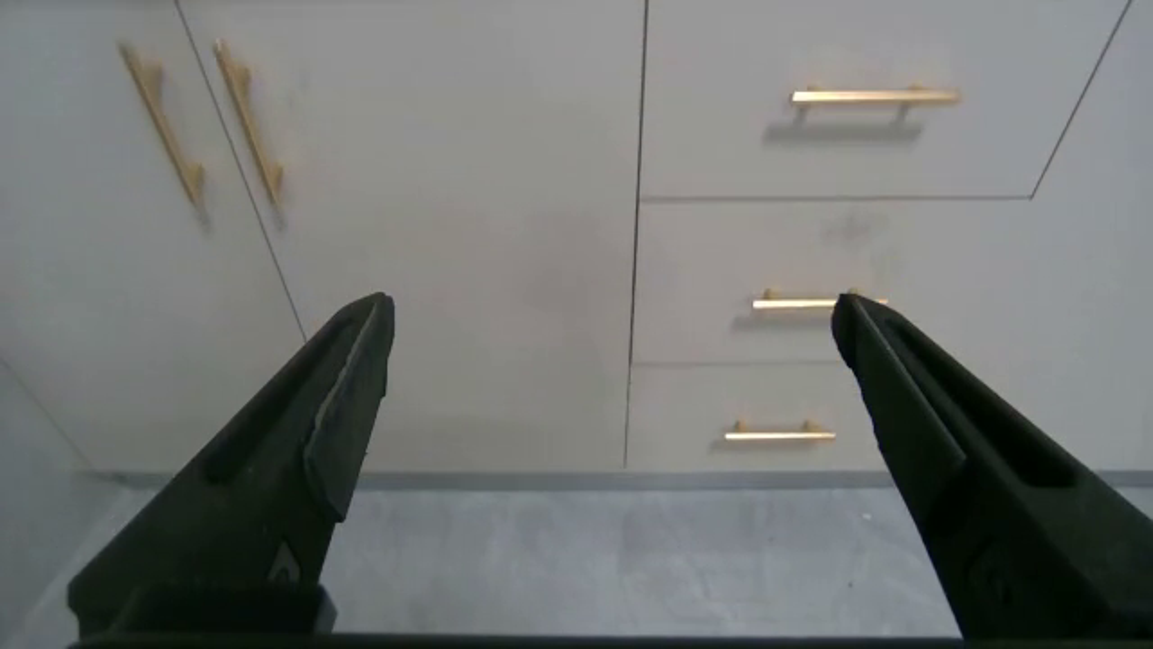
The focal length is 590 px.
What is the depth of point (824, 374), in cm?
70.0
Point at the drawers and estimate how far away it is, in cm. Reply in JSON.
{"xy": [847, 154], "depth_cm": 53.7}
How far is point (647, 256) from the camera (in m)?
0.60
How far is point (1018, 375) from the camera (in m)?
0.71
